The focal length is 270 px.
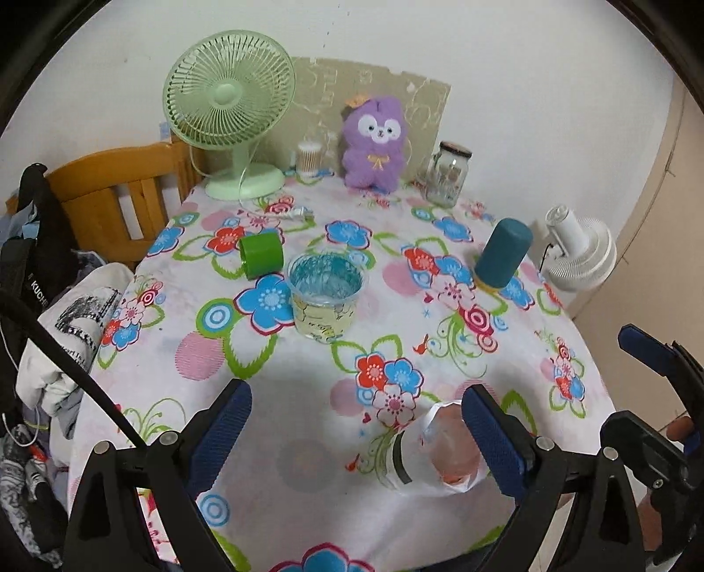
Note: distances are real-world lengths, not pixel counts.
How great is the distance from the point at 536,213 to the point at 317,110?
2.502ft

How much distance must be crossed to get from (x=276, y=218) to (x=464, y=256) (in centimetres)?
32.2

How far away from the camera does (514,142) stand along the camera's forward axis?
55.7 centimetres

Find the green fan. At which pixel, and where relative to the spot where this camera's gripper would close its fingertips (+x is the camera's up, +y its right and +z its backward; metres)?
(229, 93), offset (0.345, -0.181, -0.138)

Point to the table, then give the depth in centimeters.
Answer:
(308,475), 18.4 centimeters

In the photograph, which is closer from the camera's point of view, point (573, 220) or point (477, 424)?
point (477, 424)

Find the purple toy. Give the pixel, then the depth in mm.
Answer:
[373, 143], 477 mm

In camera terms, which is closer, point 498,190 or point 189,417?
point 189,417

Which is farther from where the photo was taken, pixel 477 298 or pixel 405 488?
pixel 477 298

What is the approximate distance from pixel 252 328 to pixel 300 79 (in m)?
0.531

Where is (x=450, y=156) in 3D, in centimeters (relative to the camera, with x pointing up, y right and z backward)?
(31.0, 19.9, -47.2)

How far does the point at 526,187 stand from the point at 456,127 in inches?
12.72

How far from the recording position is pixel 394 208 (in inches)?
19.82

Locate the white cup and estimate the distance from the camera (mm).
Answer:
(435,458), 142 mm

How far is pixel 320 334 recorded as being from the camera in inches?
10.36

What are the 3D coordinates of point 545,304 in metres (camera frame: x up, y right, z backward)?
(0.005, 0.330, -0.383)

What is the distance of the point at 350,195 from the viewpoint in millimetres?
513

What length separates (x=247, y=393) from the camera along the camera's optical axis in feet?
0.352

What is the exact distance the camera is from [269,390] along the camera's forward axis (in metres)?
0.230

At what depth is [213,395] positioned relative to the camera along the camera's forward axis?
215 mm

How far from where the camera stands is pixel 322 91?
448 mm
